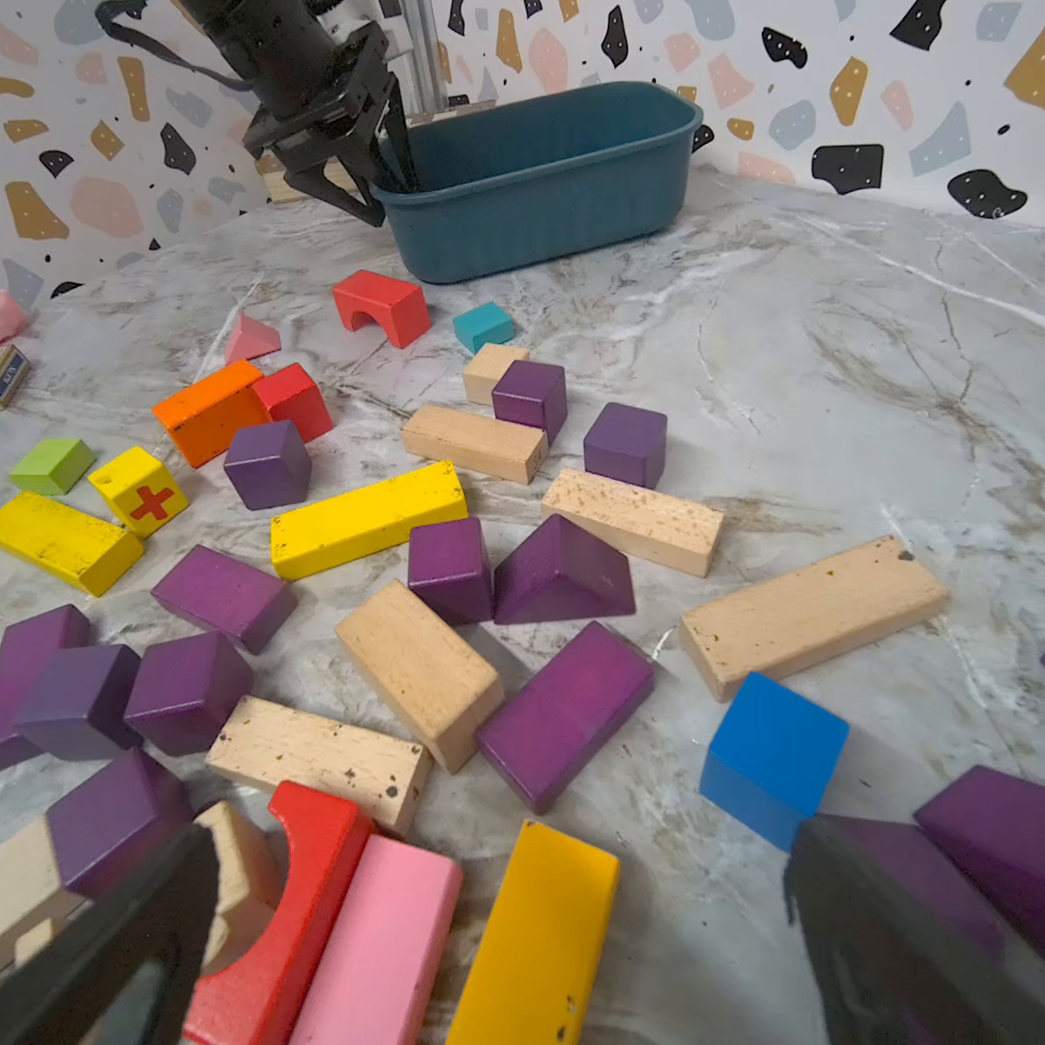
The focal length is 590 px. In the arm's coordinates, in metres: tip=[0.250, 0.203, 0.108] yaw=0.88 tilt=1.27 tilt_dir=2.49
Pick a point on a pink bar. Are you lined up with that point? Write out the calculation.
Pink bar: pixel (370, 992)
Where the gripper would land if lowered vertically: (550, 972)
Error right in the picture ≈ -0.046 m
Error up in the picture ≈ -0.004 m
Picture right, in the arm's axes = (cos(yaw), sin(yaw)) = (cos(0.88), sin(0.88)) = (0.637, 0.771)
Picture up, in the arm's axes = (-sin(yaw), cos(yaw)) = (-0.771, 0.637)
Move = error right × picture right + error up × picture up = -0.046 × (0.637, 0.771) + (-0.004) × (-0.771, 0.637) = (-0.026, -0.038) m
New position = tip + move = (0.250, 0.203) + (-0.026, -0.038) = (0.224, 0.165) m
Distance to move = √((-0.026)² + (-0.038)²) = 0.046 m
Lined up (within 0.02 m)? 0.046 ≥ 0.02, so no
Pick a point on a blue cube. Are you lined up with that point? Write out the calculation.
Blue cube: pixel (776, 745)
Where the gripper would land if lowered vertically: (550, 972)
Error right in the picture ≈ 0.067 m
Error up in the picture ≈ 0.045 m
Picture right, in the arm's axes = (cos(yaw), sin(yaw)) = (cos(0.88), sin(0.88)) = (0.637, 0.771)
Picture up, in the arm's axes = (-sin(yaw), cos(yaw)) = (-0.771, 0.637)
Move = error right × picture right + error up × picture up = 0.067 × (0.637, 0.771) + 0.045 × (-0.771, 0.637) = (0.008, 0.080) m
New position = tip + move = (0.250, 0.203) + (0.008, 0.080) = (0.258, 0.283) m
Distance to move = √(0.008² + 0.080²) = 0.080 m
Lined up (within 0.02 m)? 0.080 ≥ 0.02, so no
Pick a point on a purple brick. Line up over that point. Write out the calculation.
Purple brick: pixel (57, 629)
Where the gripper would land if lowered vertically: (550, 972)
Error right in the picture ≈ -0.208 m
Error up in the picture ≈ 0.116 m
Picture right, in the arm's axes = (cos(yaw), sin(yaw)) = (cos(0.88), sin(0.88)) = (0.637, 0.771)
Picture up, in the arm's axes = (-sin(yaw), cos(yaw)) = (-0.771, 0.637)
Move = error right × picture right + error up × picture up = -0.208 × (0.637, 0.771) + 0.116 × (-0.771, 0.637) = (-0.222, -0.086) m
New position = tip + move = (0.250, 0.203) + (-0.222, -0.086) = (0.028, 0.117) m
Distance to move = √((-0.222)² + (-0.086)²) = 0.238 m
Lined up to begin with (within 0.02 m)? 0.238 ≥ 0.02, so no
